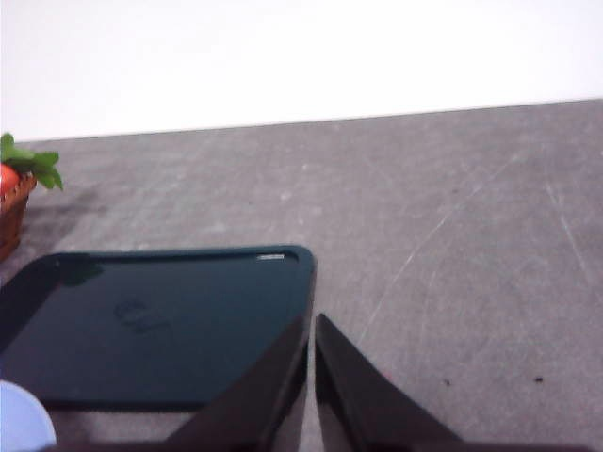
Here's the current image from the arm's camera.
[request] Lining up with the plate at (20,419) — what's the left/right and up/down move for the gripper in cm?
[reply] 17.0 centimetres to the left / 12.4 centimetres down
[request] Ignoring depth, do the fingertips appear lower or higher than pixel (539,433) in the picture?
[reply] Higher
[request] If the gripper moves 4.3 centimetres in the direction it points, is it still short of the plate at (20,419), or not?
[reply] Yes
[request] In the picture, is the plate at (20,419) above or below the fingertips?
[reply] Below
